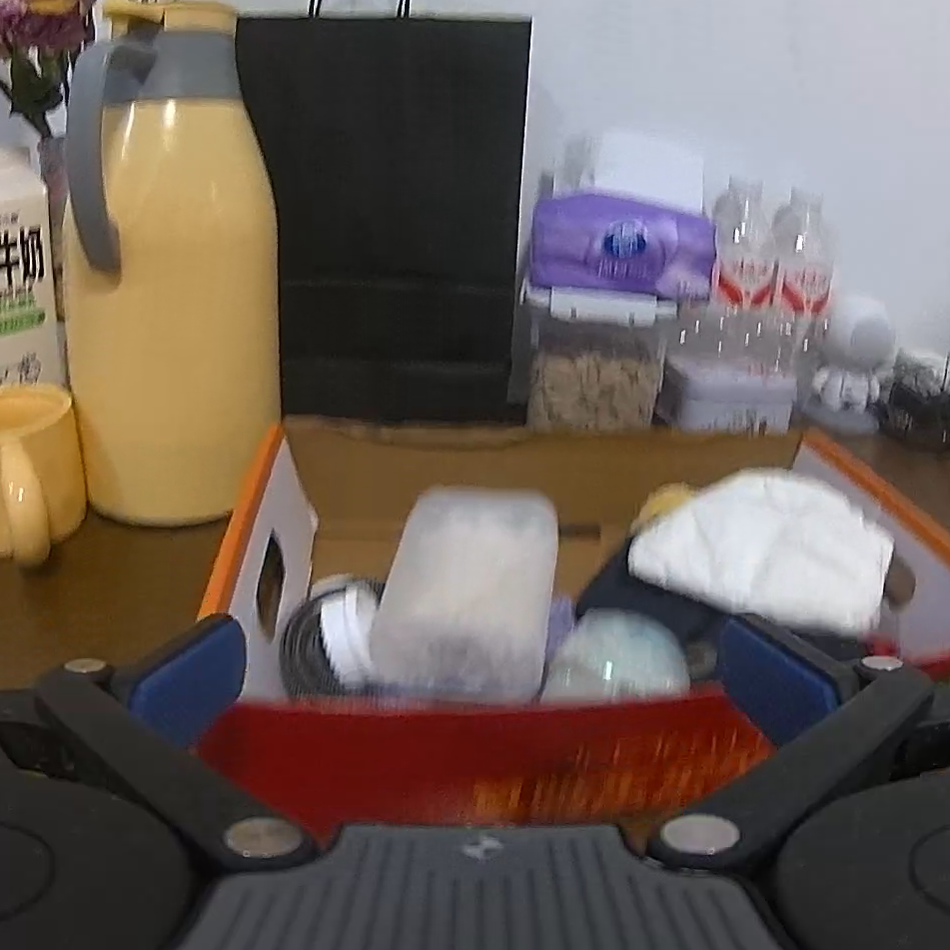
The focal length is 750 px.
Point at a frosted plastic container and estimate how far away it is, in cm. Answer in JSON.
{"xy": [465, 608], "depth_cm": 27.1}
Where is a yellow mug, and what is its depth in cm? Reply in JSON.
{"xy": [9, 465], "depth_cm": 33.7}
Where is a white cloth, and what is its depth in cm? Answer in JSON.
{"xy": [780, 545], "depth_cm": 30.1}
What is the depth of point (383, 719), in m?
0.204
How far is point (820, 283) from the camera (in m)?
0.641
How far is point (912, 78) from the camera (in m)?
0.622
